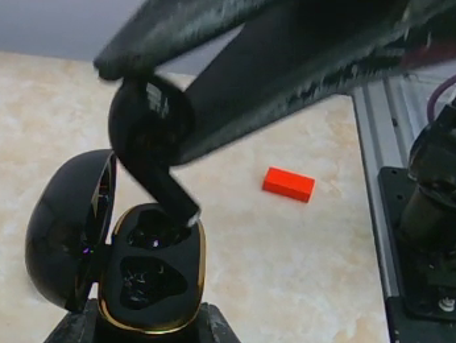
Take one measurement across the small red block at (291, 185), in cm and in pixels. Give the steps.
Real size ~ 4.9 cm
Edges: (265, 178), (311, 191)
Size in the image = sqrt((311 - 265)**2 + (191 - 178)**2) = 48 px
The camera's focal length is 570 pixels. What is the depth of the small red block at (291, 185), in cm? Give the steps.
Distance = focal length * real size / size in the image = 570 * 4.9 / 48 = 58.2 cm
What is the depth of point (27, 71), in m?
0.733
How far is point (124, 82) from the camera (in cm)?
10.6
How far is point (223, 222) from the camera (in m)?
0.572
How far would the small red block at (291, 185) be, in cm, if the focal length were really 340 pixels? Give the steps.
Distance = focal length * real size / size in the image = 340 * 4.9 / 48 = 34.7 cm
